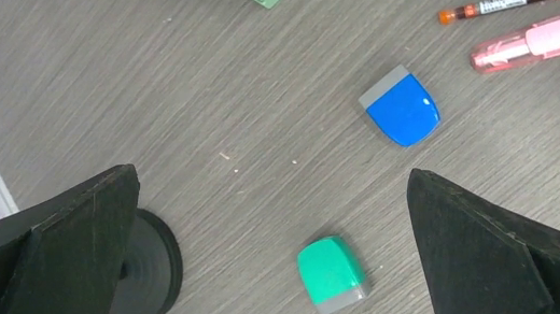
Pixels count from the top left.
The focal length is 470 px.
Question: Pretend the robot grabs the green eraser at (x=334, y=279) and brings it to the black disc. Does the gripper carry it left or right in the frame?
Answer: left

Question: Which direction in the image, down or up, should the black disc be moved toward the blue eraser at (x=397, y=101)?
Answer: up

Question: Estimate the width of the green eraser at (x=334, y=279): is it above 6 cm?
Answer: no

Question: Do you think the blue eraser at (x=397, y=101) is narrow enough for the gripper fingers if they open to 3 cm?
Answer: no

